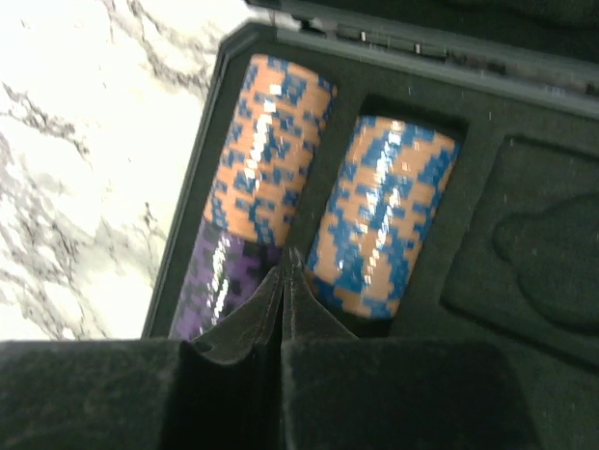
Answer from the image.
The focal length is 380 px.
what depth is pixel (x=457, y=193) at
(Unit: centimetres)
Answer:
13.5 cm.
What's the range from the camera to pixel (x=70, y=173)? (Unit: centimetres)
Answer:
27.6 cm.
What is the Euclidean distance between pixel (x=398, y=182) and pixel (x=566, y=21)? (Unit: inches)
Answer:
2.9 in.
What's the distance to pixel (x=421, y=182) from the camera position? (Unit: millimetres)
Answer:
127 mm.
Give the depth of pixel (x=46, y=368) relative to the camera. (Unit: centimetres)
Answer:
3.3 cm.
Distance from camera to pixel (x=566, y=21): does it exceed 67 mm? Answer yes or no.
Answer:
Yes.
